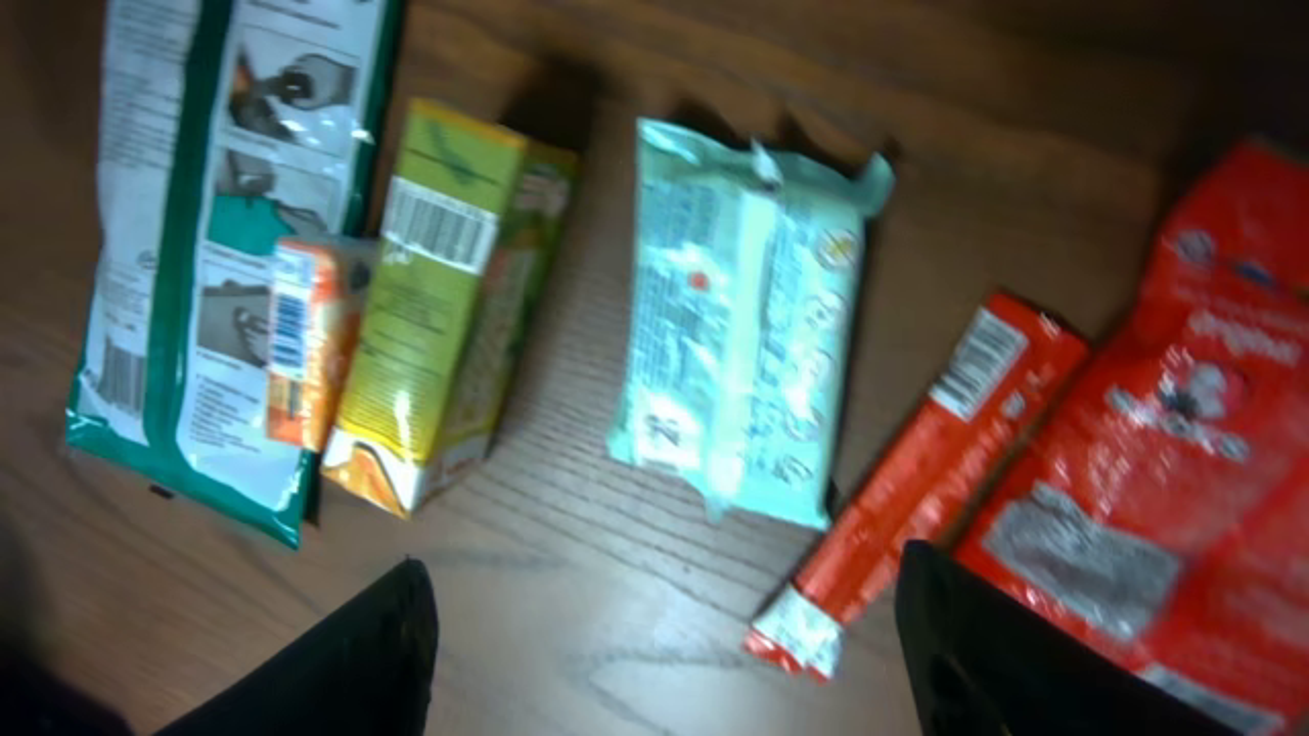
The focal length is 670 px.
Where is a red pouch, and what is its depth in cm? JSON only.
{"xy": [1019, 354], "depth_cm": 20.8}
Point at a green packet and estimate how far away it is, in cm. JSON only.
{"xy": [751, 215], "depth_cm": 20.4}
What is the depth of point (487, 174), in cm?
19.3
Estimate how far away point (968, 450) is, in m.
0.215
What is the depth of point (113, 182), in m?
0.284
